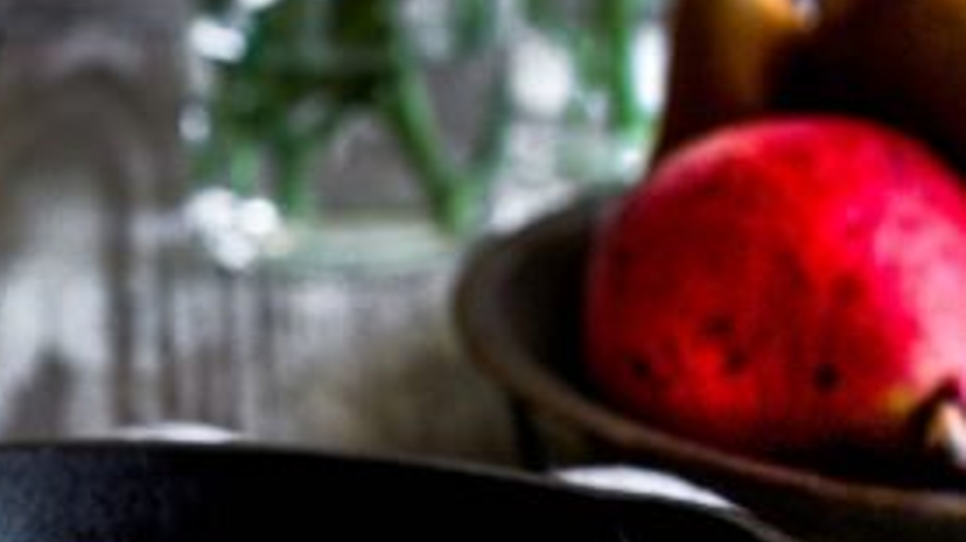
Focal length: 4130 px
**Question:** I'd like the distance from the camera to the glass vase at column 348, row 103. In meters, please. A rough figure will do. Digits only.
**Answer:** 1.08

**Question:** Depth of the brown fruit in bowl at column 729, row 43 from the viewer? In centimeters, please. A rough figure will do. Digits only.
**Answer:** 100

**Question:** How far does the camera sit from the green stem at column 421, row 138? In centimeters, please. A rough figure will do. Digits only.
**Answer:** 109

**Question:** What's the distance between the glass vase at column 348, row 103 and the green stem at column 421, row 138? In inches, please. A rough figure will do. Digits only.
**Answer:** 1

